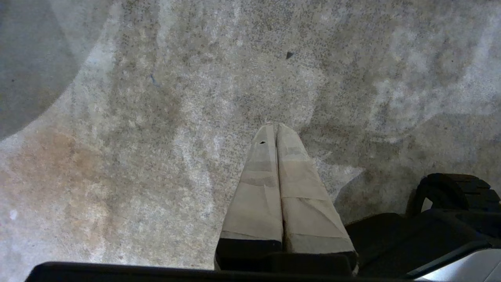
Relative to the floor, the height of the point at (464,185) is 3.5 inches.
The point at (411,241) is 7.9 inches above the floor.
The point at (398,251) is 8.1 inches above the floor.
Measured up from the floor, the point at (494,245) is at 9.5 inches.
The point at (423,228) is 7.5 inches above the floor.
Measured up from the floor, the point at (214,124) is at 0.0 inches.
